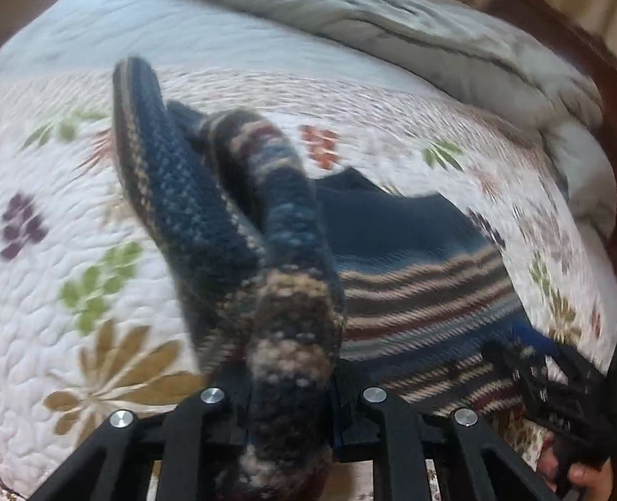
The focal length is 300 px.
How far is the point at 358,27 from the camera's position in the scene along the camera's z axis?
64.6cm

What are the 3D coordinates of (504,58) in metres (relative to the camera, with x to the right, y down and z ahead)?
(0.517, -0.501, 0.541)

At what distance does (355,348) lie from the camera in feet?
0.731

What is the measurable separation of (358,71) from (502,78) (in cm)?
39.0

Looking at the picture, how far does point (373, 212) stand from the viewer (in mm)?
310

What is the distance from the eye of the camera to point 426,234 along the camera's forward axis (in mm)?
311

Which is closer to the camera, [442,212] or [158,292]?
[158,292]

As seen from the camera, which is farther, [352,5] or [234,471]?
[352,5]

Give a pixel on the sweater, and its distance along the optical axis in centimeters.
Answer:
(288, 319), 7.8 centimeters

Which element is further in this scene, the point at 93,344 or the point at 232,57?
the point at 232,57

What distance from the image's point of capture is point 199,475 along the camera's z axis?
4.7 cm

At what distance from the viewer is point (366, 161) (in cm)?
41.9

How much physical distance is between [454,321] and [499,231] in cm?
25.0

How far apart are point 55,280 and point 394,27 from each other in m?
0.870

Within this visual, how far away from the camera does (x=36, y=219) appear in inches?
8.80

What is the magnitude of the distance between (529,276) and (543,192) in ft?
1.078

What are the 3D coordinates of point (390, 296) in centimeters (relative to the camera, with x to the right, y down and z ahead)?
(7.2, 4.0, 25.5)

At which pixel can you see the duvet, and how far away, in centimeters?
[391, 19], 60.0 centimeters

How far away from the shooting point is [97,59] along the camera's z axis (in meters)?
0.422
